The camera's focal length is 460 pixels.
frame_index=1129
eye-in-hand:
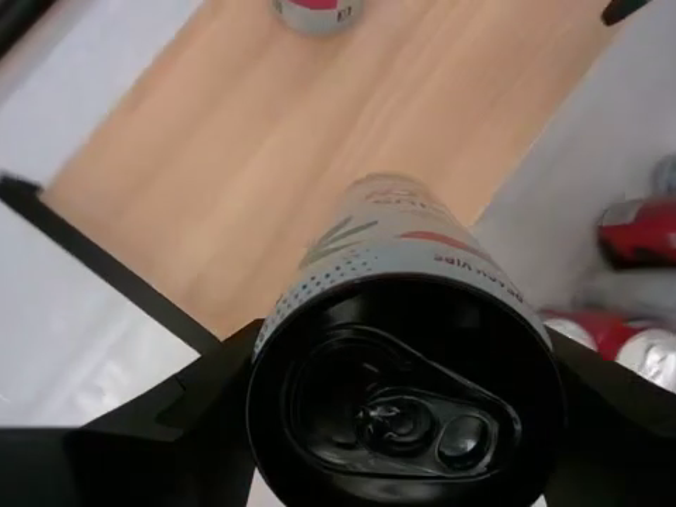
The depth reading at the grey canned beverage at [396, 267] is 80 mm.
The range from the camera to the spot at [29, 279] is 377 mm.
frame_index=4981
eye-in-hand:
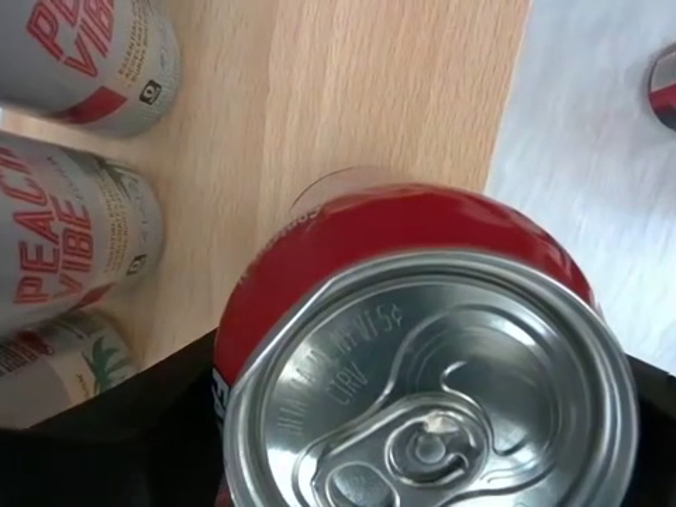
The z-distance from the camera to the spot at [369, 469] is 67 mm.
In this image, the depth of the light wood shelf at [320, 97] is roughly 176 mm.
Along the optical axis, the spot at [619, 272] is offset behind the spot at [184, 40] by 154 mm.
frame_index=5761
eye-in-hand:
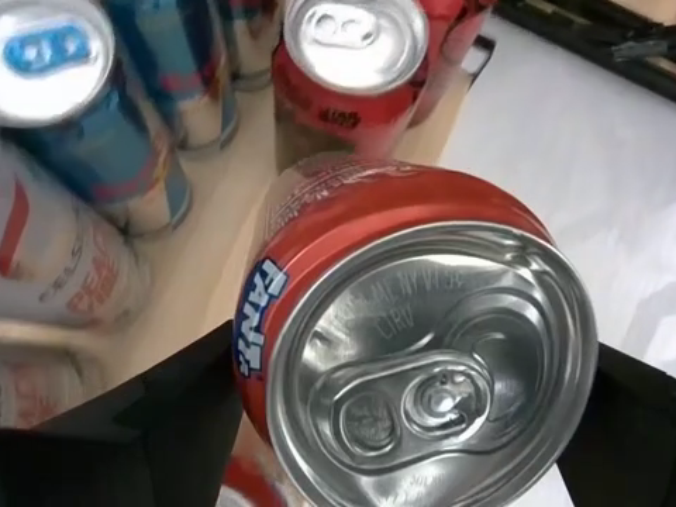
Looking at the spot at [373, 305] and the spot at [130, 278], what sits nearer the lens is the spot at [373, 305].
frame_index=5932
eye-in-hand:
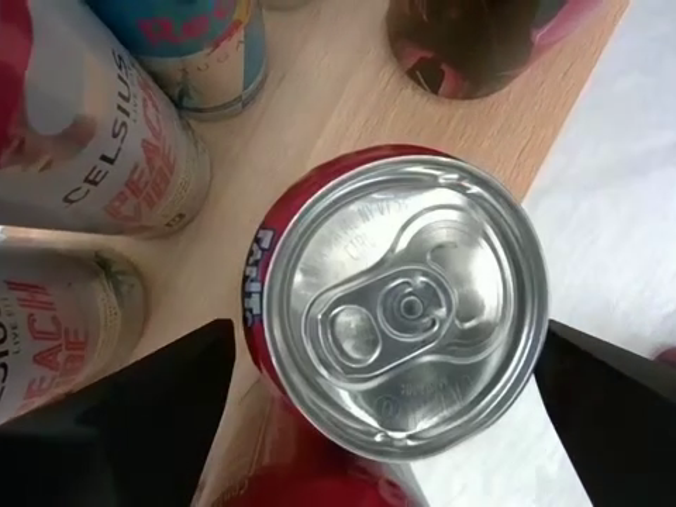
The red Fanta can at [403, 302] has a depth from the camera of 80 mm.
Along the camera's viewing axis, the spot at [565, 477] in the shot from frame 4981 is 66 mm out.
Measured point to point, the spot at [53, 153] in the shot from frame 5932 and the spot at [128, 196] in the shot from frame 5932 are 40 mm apart.
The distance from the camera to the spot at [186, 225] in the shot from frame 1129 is 245 mm.
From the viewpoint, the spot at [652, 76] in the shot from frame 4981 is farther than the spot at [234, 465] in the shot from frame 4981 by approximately 240 mm.
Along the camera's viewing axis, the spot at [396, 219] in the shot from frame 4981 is 69 mm out.
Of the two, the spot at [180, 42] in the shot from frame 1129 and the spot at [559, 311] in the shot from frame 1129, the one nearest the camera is the spot at [180, 42] in the shot from frame 1129.
